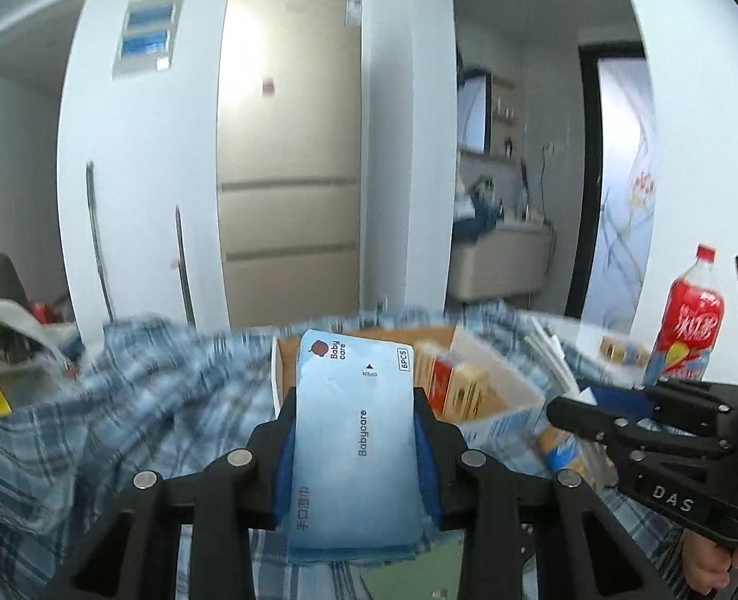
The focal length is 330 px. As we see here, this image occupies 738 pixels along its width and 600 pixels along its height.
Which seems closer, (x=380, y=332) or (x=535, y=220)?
(x=380, y=332)

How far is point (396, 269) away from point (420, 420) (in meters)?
1.452

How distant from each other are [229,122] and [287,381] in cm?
95.1

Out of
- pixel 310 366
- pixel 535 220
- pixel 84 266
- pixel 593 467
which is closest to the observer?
pixel 310 366

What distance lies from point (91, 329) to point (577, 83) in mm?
3278

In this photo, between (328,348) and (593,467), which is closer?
(328,348)

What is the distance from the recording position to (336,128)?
1.049 metres

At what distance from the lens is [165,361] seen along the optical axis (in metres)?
0.334

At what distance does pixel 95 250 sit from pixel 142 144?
22.58 inches

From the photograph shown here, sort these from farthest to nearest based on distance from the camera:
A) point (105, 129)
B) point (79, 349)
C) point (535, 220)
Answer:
point (535, 220), point (105, 129), point (79, 349)

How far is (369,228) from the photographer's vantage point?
1.751 m

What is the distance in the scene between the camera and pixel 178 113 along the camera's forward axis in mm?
1168

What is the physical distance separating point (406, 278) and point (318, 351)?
137.6 cm

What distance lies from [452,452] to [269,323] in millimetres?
1179

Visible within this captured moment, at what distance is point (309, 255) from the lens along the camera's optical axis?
45.99 inches

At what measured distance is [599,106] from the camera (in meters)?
1.380

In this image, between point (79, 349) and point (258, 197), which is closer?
point (79, 349)

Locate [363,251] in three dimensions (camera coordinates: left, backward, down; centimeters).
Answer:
(3.1, -185.3, -27.6)

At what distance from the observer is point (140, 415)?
0.769 feet

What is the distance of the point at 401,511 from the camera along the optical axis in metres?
0.082

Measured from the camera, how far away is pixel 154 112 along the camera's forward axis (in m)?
1.115

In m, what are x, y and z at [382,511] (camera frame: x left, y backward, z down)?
(-0.004, -0.080, 0.061)

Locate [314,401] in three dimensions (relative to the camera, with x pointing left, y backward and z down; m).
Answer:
(0.017, -0.097, 0.032)
